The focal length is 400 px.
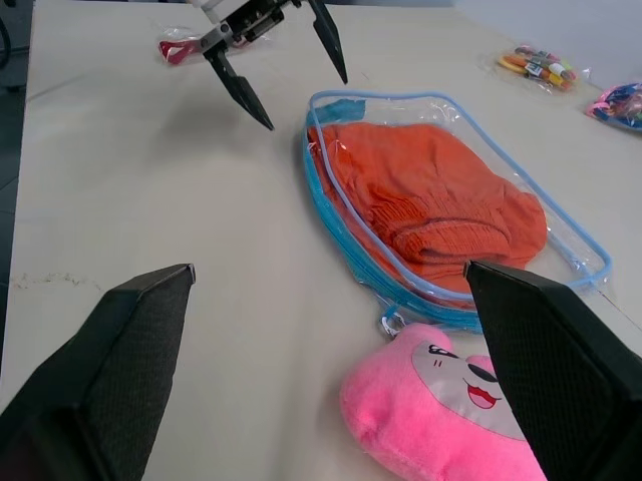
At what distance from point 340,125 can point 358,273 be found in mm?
157

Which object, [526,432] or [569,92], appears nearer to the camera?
[526,432]

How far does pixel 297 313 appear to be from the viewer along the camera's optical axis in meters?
0.246

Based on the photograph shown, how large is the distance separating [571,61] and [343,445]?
2.438ft

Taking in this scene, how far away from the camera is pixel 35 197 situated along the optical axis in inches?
11.08

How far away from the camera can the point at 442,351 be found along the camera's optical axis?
191 millimetres

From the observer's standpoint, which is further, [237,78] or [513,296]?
[237,78]

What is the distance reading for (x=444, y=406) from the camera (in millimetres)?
163

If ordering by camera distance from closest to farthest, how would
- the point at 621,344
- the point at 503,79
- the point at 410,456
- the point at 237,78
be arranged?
the point at 621,344
the point at 410,456
the point at 237,78
the point at 503,79

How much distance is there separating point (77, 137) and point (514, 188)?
372mm

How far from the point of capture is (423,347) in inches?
7.61

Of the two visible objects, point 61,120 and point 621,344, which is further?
point 61,120

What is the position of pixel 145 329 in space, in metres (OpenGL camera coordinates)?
(-0.031, -0.016, -0.073)

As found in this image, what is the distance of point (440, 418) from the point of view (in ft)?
0.529

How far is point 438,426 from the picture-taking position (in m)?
0.160

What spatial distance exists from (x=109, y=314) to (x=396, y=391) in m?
0.136

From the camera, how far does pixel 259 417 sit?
20.0 cm

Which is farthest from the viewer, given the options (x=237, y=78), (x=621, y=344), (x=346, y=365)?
(x=237, y=78)

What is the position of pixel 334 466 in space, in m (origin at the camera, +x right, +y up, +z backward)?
(0.010, -0.108, -0.188)

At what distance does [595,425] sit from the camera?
5.8 cm

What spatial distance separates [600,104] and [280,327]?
1.905ft

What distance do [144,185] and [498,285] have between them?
11.25 inches

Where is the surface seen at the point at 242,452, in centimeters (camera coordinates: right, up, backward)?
(-3.4, -10.1, -18.8)
